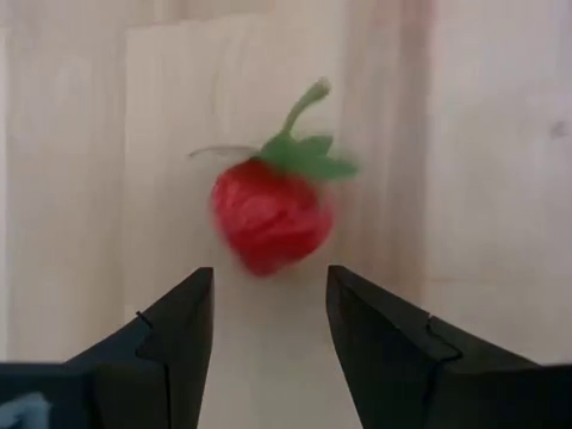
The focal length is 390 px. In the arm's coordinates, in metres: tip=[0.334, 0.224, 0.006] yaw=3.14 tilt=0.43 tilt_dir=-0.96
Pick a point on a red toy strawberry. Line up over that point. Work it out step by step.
Red toy strawberry: pixel (273, 212)
Where the gripper would land: (274, 275)
Offset right in the image ≈ 0.003 m
Offset up in the image ≈ 0.020 m
Image right, in the arm's axes = (cos(yaw), sin(yaw)) = (cos(3.14), sin(3.14)) = (-1.000, 0.002)
Image up, in the arm's axes = (-sin(yaw), cos(yaw)) = (-0.002, -1.000)
Move = offset right · image right + offset up · image up = 0.003 · (-1.000, 0.002) + 0.020 · (-0.002, -1.000) = (-0.003, -0.020) m
Target = tip + move = (0.334, 0.224) + (-0.003, -0.020) = (0.331, 0.204) m
Length of the move = √((-0.003)² + (-0.020)²) = 0.02022 m
Already lined up (within 0.02 m)? 0.02022 ≥ 0.02, so no
